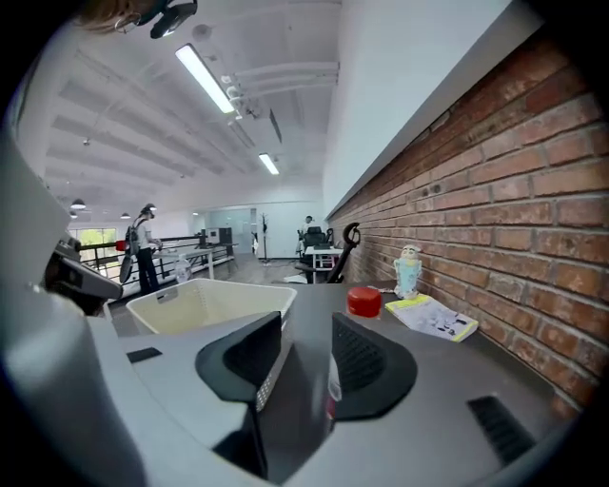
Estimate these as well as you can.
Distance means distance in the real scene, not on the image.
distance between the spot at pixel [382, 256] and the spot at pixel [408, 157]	65.5 cm.
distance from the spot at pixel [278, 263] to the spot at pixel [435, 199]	454.7 cm.
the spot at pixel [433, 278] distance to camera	46.3 cm.
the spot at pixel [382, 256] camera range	95.5 cm.
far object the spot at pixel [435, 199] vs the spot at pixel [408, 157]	The spot at pixel [408, 157].
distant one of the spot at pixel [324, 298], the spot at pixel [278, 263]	The spot at pixel [278, 263].
